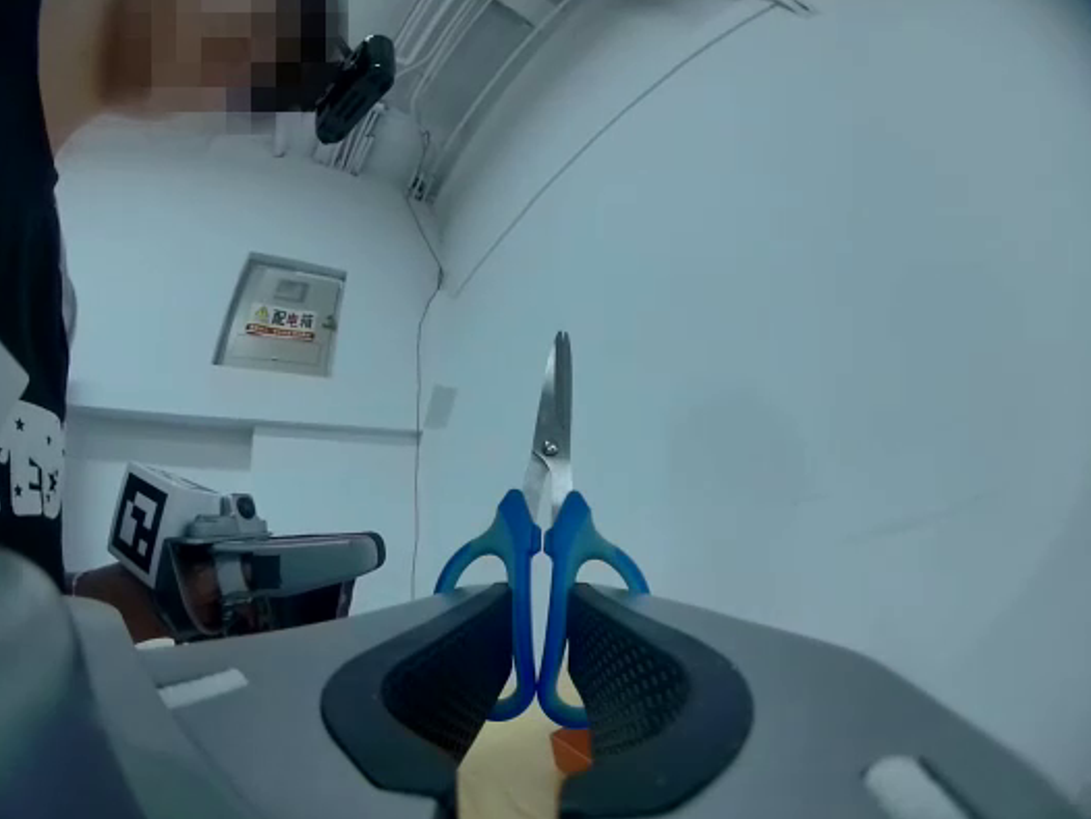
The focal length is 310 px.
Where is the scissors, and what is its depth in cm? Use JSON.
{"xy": [511, 538], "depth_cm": 11.2}
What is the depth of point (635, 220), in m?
0.658
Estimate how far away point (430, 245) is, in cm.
156.9
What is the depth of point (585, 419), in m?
0.757
